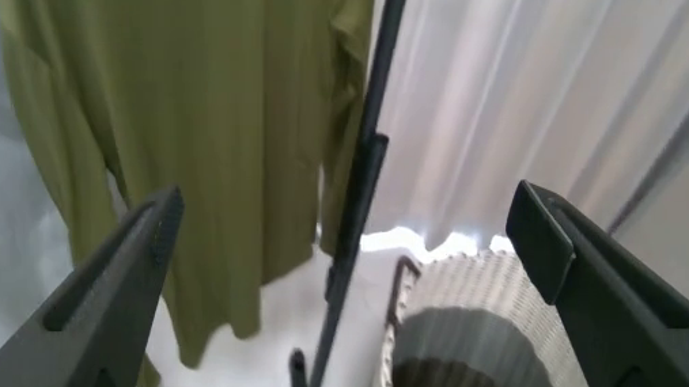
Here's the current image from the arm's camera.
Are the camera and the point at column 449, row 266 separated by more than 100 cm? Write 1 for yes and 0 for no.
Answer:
0
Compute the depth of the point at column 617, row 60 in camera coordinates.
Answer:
119.7 cm
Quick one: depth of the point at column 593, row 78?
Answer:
122.3 cm
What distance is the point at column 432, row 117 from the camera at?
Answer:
128.0 cm
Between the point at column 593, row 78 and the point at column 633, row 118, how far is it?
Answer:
21.6 cm
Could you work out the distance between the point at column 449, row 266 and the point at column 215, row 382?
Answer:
60.8 cm
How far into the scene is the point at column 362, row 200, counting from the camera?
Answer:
55.8 cm
